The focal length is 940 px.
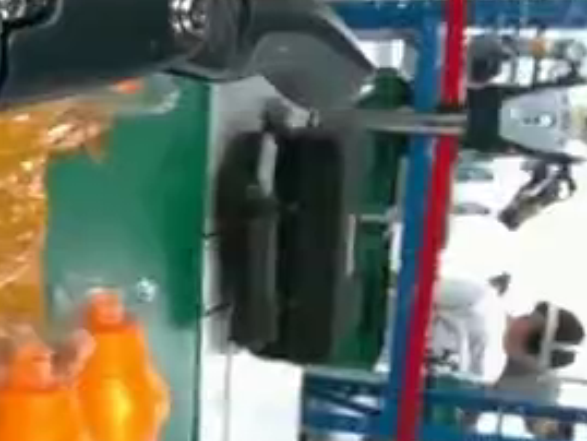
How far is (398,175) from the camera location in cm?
262.8

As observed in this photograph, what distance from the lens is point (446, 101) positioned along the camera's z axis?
2416 mm

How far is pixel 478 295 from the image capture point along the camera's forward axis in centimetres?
335.7

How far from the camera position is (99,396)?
530 mm

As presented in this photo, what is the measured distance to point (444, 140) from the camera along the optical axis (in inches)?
94.79
